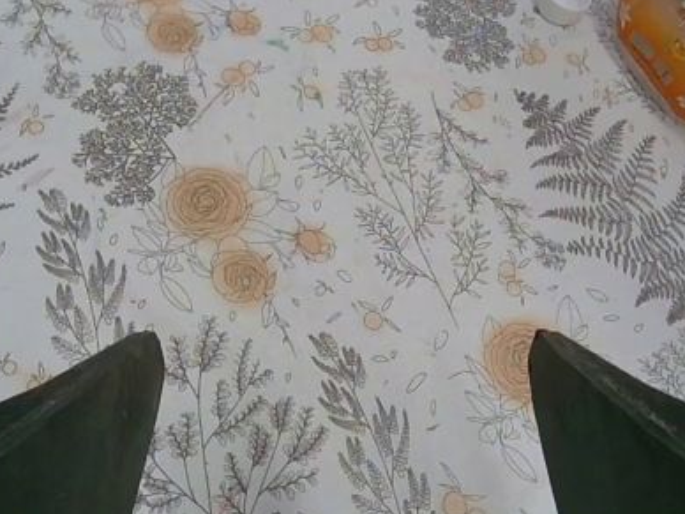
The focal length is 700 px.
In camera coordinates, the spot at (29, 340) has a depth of 29.4 cm.
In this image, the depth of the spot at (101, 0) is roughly 37.6 cm.
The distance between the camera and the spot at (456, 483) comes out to 30.1 cm.
